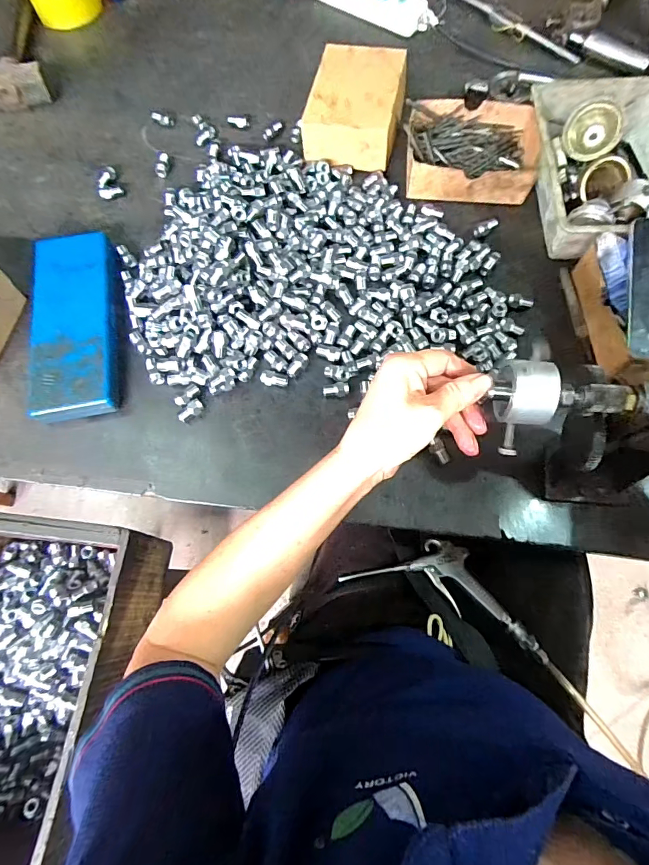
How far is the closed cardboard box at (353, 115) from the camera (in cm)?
60.2
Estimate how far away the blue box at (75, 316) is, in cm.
51.8
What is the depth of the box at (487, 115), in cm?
58.3
